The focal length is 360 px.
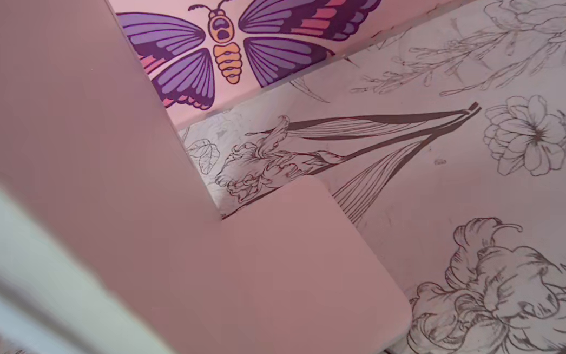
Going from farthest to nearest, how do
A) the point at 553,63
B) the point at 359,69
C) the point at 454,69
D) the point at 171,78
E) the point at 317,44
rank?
the point at 171,78, the point at 317,44, the point at 359,69, the point at 454,69, the point at 553,63

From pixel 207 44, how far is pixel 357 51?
0.175m

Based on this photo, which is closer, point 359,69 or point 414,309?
point 414,309

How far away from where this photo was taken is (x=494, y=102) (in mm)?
280

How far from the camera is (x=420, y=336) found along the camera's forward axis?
0.223 metres

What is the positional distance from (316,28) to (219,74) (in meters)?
0.133

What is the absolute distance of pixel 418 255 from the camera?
248 millimetres

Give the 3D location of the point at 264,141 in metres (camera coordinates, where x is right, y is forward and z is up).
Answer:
(-0.020, 0.388, 0.036)

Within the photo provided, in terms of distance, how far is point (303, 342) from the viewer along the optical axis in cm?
25.5

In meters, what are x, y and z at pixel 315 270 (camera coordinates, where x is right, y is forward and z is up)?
(0.024, 0.280, -0.066)

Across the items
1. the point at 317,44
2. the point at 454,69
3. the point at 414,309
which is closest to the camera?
the point at 414,309

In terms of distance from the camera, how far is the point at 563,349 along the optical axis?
0.618 feet

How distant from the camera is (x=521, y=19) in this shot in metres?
0.306

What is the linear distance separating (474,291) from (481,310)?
11 millimetres

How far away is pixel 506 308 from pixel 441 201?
0.076 m

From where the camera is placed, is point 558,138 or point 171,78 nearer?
point 558,138

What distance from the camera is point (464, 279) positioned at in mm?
227

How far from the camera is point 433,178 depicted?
27.1cm

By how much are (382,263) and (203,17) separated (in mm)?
312

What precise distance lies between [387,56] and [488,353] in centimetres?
25.8

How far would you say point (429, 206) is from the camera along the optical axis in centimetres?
26.3

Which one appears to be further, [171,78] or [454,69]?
[171,78]

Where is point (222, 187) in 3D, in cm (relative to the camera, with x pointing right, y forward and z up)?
(-6.4, 38.2, -0.9)
